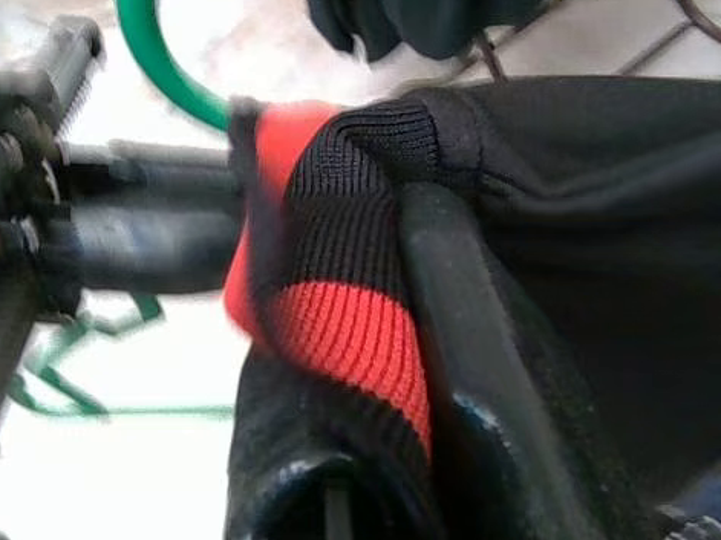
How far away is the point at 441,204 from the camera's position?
0.251 feet

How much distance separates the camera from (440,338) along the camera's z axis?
6.5 centimetres

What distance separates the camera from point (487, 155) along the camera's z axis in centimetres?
9.3

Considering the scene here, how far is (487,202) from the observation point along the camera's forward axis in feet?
0.308

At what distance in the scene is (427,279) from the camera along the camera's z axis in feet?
0.216

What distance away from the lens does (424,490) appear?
0.250 feet

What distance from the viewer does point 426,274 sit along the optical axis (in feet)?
0.218

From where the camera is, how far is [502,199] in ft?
0.308

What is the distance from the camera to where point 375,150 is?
0.088 m
